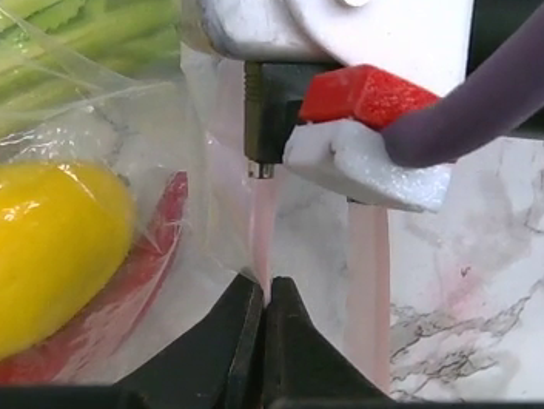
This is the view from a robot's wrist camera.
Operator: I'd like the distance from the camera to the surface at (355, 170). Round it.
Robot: That's 9 centimetres.
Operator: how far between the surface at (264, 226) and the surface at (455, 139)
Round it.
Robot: About 7 centimetres, straight-line.
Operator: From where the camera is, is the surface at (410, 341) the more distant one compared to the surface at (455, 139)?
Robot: Yes
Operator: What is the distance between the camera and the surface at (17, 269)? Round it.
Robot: Somewhere near 20 centimetres.
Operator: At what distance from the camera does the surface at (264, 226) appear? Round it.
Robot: Roughly 14 centimetres.
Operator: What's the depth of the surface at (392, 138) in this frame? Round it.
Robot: It's roughly 9 centimetres from the lens.
